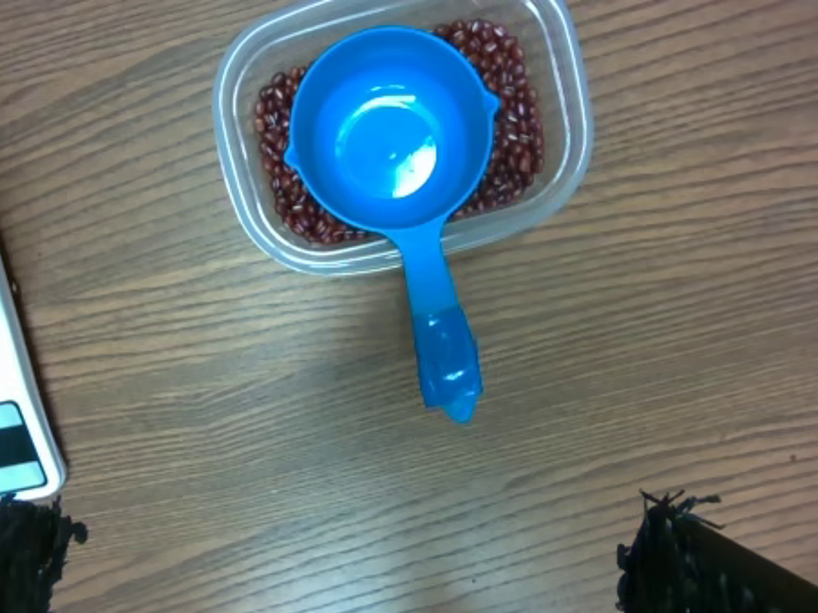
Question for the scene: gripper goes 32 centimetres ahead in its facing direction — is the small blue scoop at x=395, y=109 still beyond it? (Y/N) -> N
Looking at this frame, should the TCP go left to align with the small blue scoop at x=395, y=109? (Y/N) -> N
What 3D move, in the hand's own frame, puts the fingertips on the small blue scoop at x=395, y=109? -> right: 2.0 centimetres, then up: 4.7 centimetres, then forward: 23.9 centimetres
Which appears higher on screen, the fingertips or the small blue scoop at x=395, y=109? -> the small blue scoop at x=395, y=109
